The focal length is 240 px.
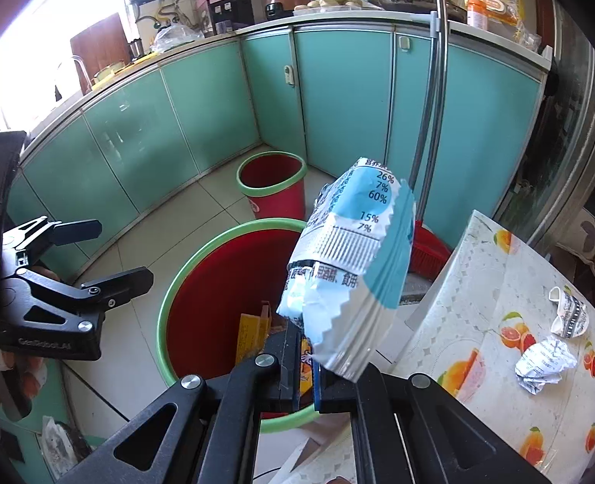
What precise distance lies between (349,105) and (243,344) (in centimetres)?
80.2

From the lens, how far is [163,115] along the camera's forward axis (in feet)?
2.906

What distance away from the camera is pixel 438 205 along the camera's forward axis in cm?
69.2

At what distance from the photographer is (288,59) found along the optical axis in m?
0.756

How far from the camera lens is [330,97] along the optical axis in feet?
2.515

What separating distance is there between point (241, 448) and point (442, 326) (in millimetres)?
261

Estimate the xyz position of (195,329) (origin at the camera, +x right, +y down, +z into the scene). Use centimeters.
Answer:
(-14.3, 11.9, 29.2)

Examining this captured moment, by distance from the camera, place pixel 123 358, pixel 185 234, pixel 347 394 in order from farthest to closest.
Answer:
pixel 185 234, pixel 123 358, pixel 347 394

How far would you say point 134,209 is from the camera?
41.26 inches

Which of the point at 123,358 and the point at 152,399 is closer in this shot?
the point at 152,399

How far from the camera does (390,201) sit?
0.070m

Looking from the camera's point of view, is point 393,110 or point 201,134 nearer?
point 393,110

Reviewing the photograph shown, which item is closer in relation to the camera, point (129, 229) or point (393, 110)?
point (393, 110)

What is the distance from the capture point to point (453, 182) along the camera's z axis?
595 mm

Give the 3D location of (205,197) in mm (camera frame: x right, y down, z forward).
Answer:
(-475, -232, 1151)

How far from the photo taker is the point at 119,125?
751mm

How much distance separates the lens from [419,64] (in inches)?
17.40

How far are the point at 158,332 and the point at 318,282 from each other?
0.791 feet

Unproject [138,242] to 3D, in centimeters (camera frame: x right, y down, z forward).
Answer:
(-81.3, -0.6, 101.6)

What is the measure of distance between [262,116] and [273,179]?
1.727 feet

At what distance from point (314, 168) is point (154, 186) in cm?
84.5

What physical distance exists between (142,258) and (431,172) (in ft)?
3.863

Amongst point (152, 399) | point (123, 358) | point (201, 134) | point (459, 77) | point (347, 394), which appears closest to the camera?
point (347, 394)
